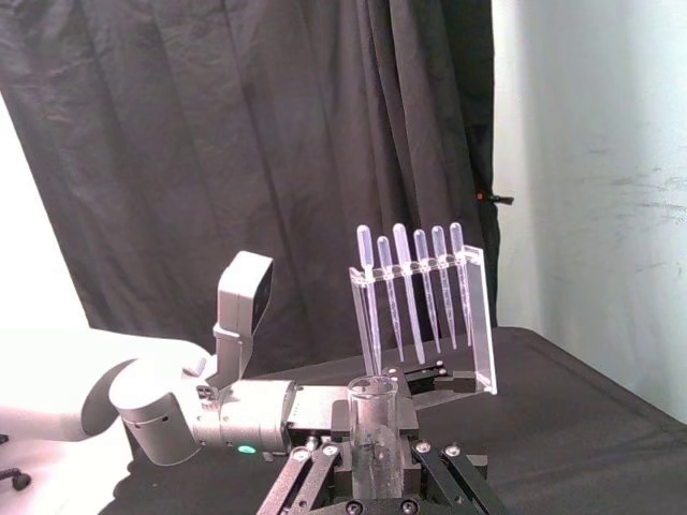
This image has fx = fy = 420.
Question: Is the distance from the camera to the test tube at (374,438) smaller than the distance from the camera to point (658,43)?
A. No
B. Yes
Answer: B.

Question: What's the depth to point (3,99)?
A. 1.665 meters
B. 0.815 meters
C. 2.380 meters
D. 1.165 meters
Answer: D.

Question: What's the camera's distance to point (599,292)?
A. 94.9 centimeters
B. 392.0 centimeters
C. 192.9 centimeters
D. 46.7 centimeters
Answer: A.

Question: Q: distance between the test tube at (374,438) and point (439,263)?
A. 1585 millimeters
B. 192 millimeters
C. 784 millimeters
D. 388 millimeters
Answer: D.

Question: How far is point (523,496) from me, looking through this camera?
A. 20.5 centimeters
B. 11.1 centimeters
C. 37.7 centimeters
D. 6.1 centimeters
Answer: C.

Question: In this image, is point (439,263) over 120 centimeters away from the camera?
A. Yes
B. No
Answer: B.

